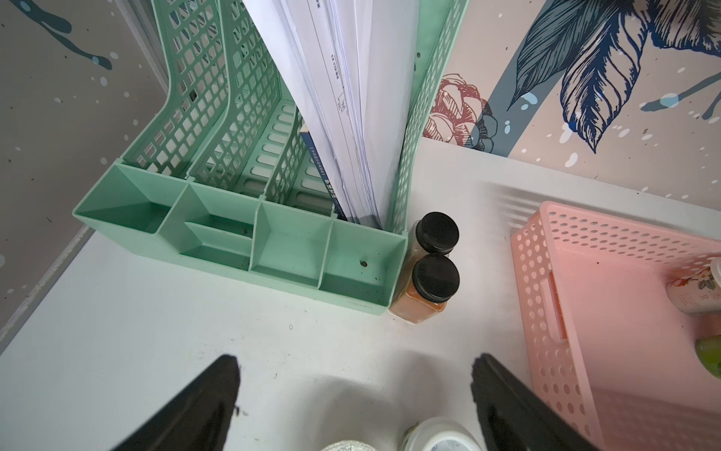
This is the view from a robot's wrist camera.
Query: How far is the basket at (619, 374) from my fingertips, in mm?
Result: 420 millimeters.
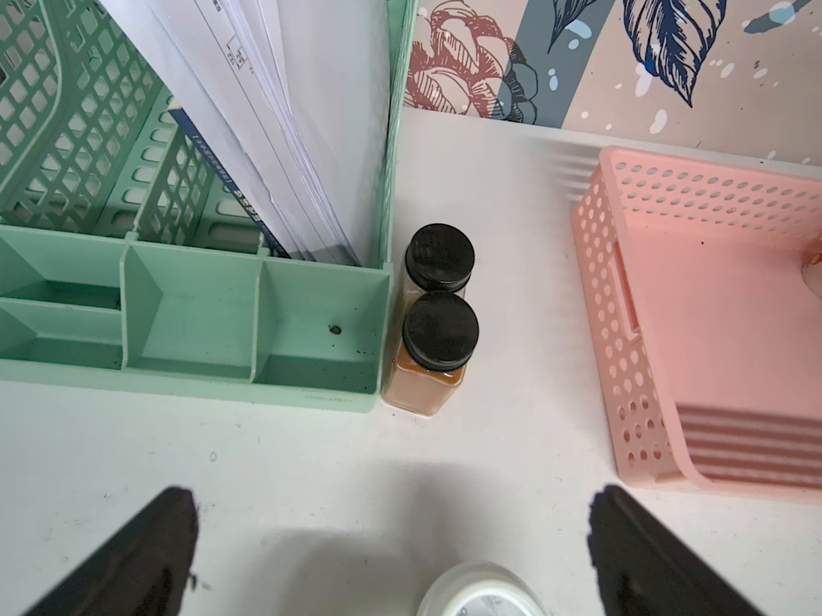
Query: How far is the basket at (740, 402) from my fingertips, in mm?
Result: 393 millimeters.
